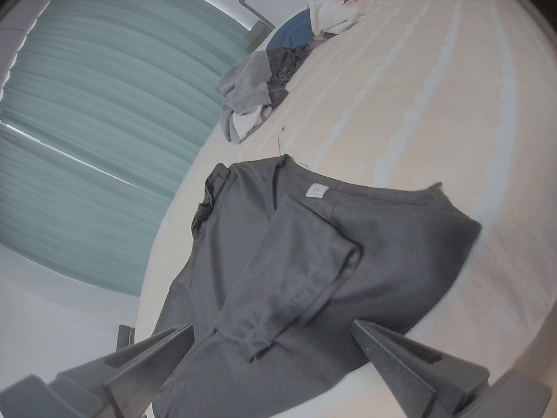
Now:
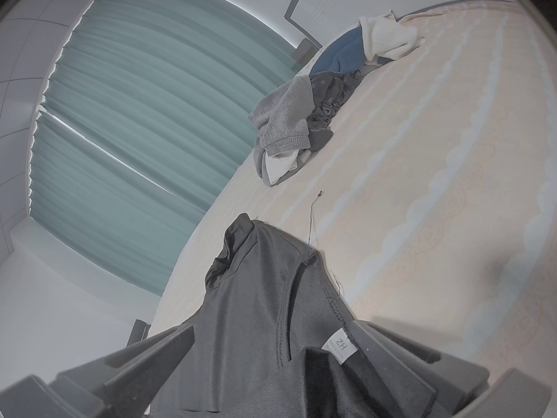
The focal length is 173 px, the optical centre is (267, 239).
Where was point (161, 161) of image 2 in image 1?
[121, 154]
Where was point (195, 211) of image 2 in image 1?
[161, 201]
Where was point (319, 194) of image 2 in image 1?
[283, 128]
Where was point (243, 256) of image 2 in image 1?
[224, 196]
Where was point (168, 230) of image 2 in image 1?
[136, 225]
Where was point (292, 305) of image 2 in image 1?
[276, 194]
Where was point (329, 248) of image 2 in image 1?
[295, 152]
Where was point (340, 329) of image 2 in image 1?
[314, 183]
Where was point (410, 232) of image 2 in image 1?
[345, 122]
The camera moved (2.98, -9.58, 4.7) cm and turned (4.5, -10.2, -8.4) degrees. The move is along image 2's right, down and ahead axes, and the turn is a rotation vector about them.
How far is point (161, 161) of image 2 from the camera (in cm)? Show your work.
Match in image 1: (121, 154)
Lens distortion: too large to triangulate
Depth by eye ≈ 132.6 cm
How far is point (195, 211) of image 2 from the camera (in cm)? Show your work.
Match in image 1: (161, 201)
Lens distortion: too large to triangulate
Depth by eye ≈ 164.9 cm
